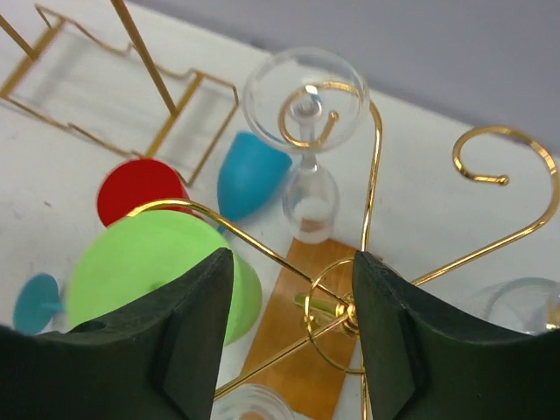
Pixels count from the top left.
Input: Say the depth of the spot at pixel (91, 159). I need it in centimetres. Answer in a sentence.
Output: Its depth is about 56.6 cm.
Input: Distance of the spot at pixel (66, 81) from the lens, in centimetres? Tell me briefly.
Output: Estimated at 60.3 cm.
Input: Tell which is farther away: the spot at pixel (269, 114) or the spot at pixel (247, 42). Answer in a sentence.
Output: I'd go with the spot at pixel (247, 42).
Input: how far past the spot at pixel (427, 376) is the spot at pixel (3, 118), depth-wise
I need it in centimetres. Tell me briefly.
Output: 52.5 cm farther.
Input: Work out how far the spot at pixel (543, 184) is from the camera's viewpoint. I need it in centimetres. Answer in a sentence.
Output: It's 53.7 cm away.
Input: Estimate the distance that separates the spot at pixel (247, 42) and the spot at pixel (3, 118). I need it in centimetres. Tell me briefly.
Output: roughly 38.9 cm
